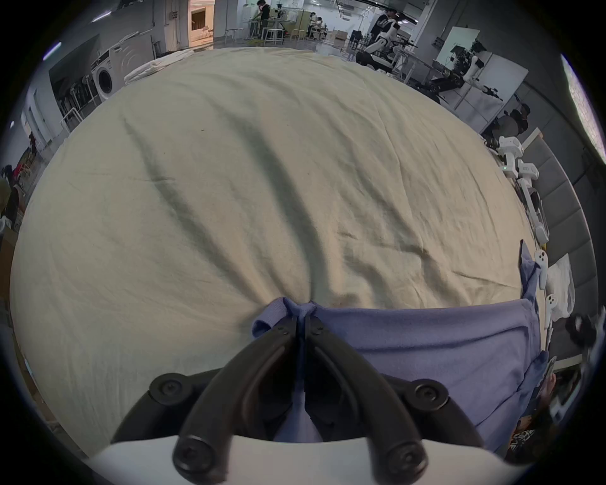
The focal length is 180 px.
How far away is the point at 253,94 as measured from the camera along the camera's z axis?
6.94 inches

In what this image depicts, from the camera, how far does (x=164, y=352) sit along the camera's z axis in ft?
0.225

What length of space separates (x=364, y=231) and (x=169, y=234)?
0.431 feet

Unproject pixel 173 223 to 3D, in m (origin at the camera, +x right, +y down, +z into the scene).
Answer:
(-0.086, -0.013, 0.099)

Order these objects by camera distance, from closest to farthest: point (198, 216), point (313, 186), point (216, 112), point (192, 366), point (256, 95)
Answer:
point (192, 366) < point (198, 216) < point (313, 186) < point (216, 112) < point (256, 95)

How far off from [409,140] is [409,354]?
252mm

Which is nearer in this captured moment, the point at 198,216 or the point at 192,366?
the point at 192,366

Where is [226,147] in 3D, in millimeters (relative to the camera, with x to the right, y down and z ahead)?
(-65, -81, 129)

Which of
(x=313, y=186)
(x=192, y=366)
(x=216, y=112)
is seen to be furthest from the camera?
(x=216, y=112)

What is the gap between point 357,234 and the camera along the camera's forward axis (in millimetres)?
116

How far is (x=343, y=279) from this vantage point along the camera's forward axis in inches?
4.17

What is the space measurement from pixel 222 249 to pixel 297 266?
0.150ft

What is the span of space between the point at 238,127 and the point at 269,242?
0.409ft

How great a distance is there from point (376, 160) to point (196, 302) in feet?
0.610

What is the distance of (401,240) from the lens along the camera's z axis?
12.2 cm

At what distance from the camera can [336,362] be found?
62 millimetres

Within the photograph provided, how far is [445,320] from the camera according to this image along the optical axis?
11.2cm

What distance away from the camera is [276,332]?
8.0cm

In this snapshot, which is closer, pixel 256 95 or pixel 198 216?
pixel 198 216

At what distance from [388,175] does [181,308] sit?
19.2 cm

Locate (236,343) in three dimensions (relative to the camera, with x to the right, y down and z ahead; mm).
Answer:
(-37, 56, 85)

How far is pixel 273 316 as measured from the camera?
9.0 centimetres
